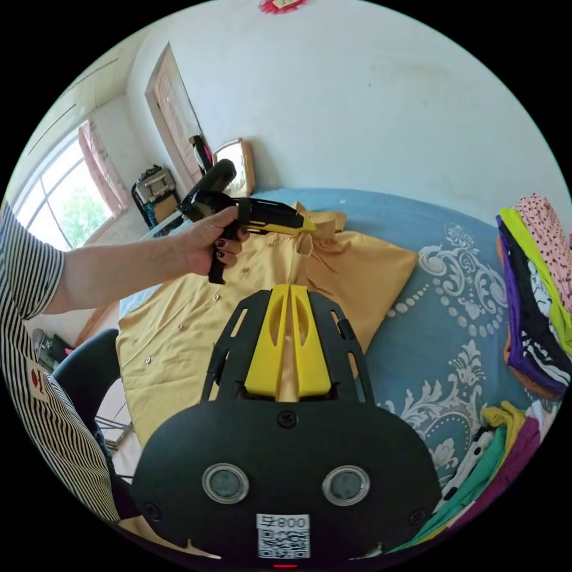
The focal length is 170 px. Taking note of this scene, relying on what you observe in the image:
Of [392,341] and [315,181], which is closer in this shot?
[392,341]

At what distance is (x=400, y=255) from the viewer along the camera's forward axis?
0.28 metres

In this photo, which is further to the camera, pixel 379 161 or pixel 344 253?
pixel 379 161

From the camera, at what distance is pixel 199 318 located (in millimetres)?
359

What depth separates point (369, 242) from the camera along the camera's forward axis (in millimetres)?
339

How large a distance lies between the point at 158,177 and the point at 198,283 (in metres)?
2.51

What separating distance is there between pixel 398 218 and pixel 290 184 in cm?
66.3

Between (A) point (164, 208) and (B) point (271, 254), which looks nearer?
(B) point (271, 254)

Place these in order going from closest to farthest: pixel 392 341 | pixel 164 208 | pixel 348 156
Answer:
pixel 392 341
pixel 348 156
pixel 164 208

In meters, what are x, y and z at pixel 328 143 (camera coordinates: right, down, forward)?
(0.184, -0.645, 0.562)

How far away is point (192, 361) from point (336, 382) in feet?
1.09

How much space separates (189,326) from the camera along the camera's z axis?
13.74 inches

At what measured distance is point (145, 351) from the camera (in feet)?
1.07

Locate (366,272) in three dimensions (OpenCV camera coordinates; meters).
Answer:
(0.150, -0.032, 0.295)

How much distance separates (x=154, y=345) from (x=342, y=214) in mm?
608

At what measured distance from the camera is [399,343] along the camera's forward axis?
221 millimetres

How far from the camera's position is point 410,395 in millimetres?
166

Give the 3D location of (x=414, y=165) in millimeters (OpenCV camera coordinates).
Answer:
(481, -463, 410)

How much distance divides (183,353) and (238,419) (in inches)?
13.78

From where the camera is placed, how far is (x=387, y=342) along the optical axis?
0.752 ft

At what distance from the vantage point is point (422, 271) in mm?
288

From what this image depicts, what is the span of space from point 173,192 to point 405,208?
2940mm

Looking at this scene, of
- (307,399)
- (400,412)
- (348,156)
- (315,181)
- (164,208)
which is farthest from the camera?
(164,208)
